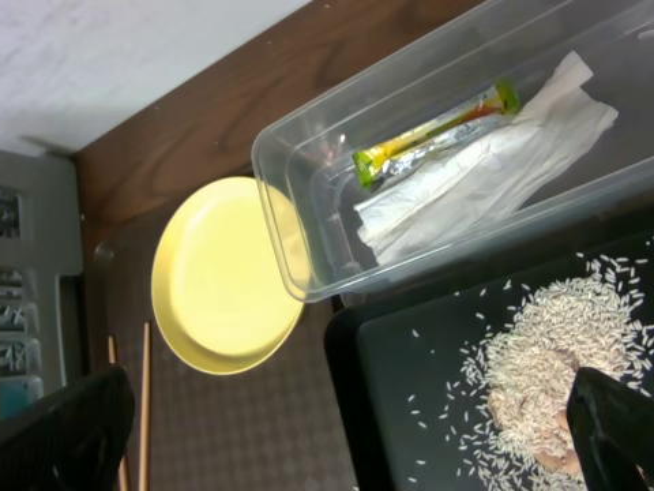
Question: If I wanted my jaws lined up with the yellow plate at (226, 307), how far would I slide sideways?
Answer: 11.7 centimeters left.

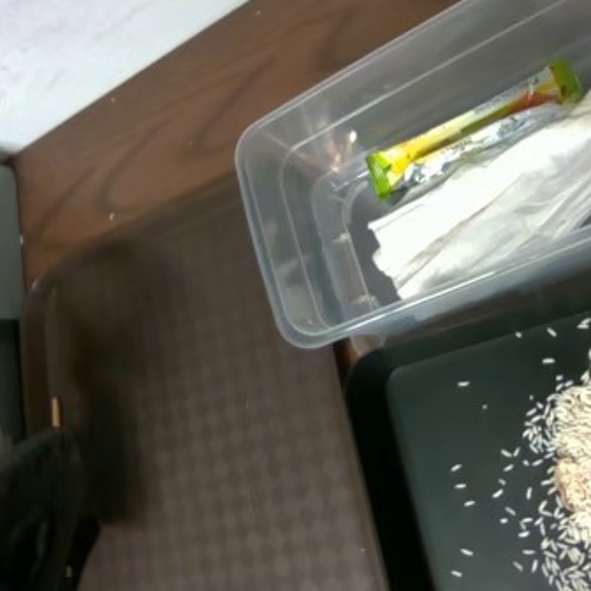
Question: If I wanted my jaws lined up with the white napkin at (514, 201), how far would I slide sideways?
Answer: 9.3 centimeters right.

